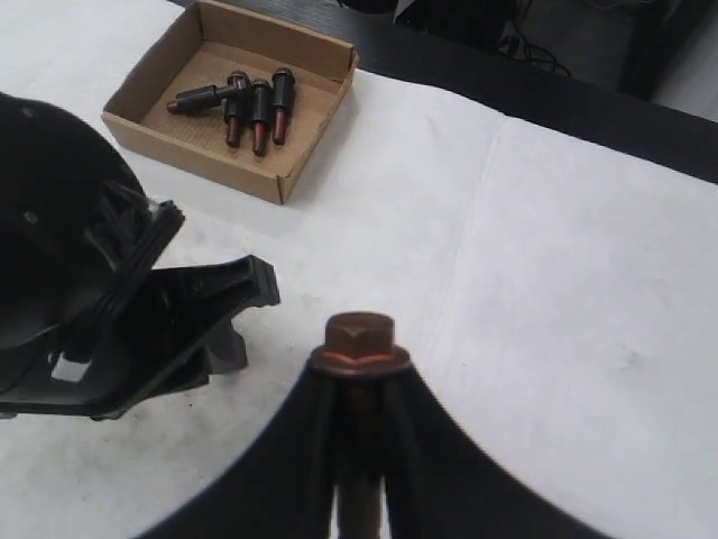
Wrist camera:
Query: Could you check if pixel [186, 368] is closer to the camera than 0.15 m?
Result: No.
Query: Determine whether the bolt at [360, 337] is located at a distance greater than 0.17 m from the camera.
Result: No.
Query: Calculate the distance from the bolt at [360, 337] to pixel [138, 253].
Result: Approximately 0.120 m.
